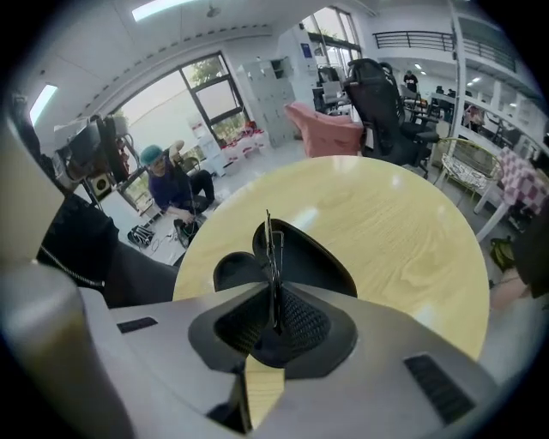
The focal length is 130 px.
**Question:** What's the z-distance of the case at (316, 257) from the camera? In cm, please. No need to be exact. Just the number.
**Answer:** 15

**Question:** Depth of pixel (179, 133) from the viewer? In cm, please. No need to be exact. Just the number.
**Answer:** 207

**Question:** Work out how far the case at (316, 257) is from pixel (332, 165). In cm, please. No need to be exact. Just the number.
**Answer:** 28

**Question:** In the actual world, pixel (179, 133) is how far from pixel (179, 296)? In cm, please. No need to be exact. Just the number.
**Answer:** 327

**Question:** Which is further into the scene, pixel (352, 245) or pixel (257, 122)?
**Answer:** pixel (257, 122)

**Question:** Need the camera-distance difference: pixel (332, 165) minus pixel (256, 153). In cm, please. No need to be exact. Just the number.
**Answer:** -233

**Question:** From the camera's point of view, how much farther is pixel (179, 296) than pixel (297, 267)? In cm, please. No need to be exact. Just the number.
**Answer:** 4

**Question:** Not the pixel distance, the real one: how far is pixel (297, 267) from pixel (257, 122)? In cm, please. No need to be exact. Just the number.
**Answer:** 312

